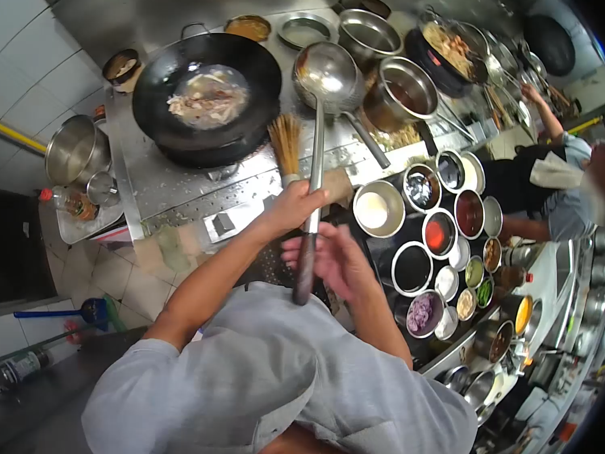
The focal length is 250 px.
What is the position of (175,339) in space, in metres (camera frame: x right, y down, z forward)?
(-0.177, 0.167, 0.298)

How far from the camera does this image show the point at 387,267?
767mm

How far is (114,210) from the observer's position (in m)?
0.655

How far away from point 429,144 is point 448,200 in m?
0.247

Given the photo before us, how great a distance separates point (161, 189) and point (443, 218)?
3.077 feet

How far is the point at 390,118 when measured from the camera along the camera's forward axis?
764 mm

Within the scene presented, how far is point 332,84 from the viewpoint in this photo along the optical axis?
0.507m

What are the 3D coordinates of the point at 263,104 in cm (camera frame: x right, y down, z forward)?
(-10.0, -34.3, 62.5)

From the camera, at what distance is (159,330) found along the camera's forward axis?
1.010 ft

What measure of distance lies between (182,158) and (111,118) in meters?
0.364

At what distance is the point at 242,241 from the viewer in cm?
37.0

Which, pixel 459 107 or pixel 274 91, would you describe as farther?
pixel 459 107

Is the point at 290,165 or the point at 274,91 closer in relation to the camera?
the point at 274,91

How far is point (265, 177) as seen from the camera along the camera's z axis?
78.5cm

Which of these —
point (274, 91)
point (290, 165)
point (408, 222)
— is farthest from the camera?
point (408, 222)

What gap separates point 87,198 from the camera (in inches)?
23.24

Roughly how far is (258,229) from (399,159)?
65.7 centimetres

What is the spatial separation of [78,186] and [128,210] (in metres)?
0.213

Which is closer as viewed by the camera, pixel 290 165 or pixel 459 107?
pixel 290 165

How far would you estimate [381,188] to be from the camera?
2.401ft

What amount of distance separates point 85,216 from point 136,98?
442 mm

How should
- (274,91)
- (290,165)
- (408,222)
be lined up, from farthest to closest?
(408,222) > (290,165) > (274,91)

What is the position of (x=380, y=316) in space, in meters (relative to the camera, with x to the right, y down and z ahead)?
(0.139, 0.152, 0.395)
